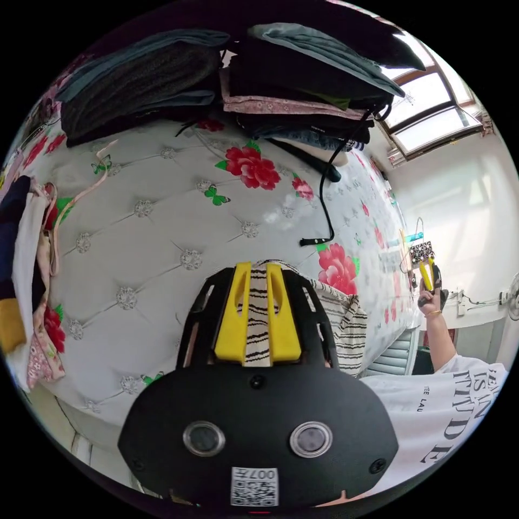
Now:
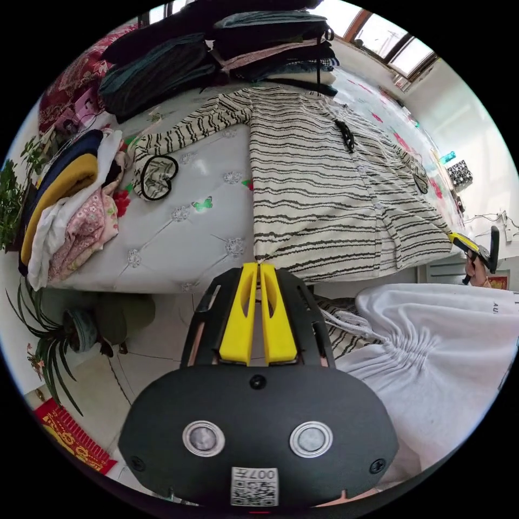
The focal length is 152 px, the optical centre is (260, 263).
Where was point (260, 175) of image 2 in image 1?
hidden
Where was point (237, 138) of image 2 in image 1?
[200, 271]
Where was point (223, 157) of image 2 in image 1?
[177, 308]
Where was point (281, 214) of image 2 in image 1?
hidden
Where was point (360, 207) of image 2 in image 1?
hidden
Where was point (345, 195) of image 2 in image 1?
hidden
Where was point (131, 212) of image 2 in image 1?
[70, 350]
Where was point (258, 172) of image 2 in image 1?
hidden
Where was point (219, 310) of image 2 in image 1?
on the gripper
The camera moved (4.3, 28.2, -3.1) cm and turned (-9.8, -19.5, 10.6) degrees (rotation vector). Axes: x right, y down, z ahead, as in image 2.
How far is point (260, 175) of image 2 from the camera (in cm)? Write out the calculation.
Same point in image 1: hidden, so can't triangulate
Depth by eye ≈ 28.3 cm
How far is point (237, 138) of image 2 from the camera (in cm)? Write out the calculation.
Same point in image 1: (200, 271)
Lens distortion: too large to triangulate
Depth by eye ≈ 29.3 cm
